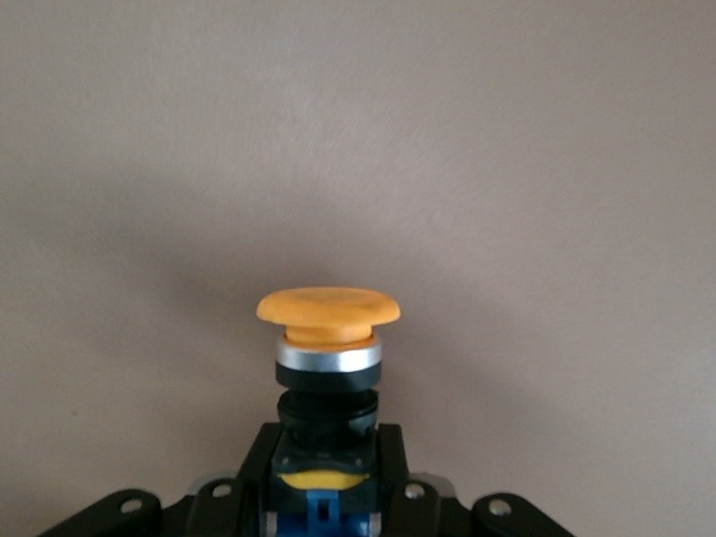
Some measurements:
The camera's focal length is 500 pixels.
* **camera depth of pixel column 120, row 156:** 209 millimeters
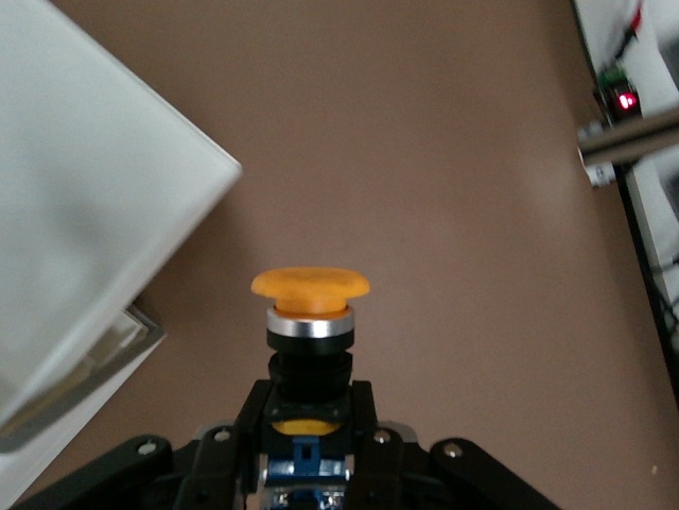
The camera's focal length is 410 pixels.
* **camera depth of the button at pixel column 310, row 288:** 133 millimeters
